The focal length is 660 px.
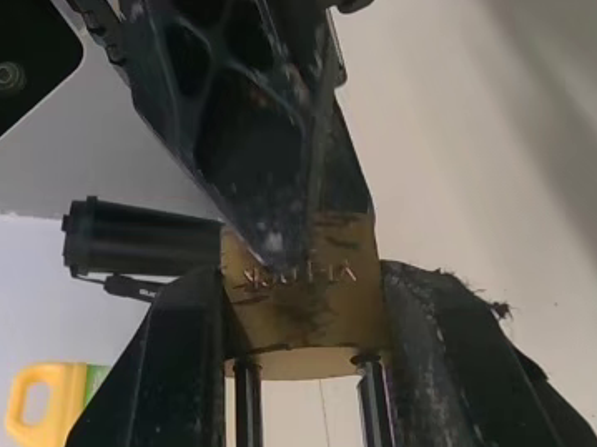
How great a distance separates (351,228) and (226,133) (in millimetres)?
24

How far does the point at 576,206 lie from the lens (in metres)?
0.197

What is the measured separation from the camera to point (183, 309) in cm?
8.1

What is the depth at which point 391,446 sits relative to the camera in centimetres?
9.1

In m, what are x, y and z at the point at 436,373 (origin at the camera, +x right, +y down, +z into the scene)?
(0.015, 0.017, 0.074)

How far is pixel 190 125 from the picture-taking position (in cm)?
8.4

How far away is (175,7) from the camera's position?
79mm

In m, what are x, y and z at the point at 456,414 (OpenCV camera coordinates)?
(0.016, 0.019, 0.067)

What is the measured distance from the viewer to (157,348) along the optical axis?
7.4 cm

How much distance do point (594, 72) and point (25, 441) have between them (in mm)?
629

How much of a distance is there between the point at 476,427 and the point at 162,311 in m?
0.039

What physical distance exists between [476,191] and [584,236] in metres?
0.061

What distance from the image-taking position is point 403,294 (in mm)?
87

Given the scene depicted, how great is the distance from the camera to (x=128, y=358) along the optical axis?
0.073 meters

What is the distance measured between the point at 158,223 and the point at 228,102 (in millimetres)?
570

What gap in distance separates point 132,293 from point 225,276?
22.51 inches

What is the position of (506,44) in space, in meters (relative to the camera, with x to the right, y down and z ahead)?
(0.075, -0.065, 0.243)

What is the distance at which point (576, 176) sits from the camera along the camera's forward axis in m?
0.199
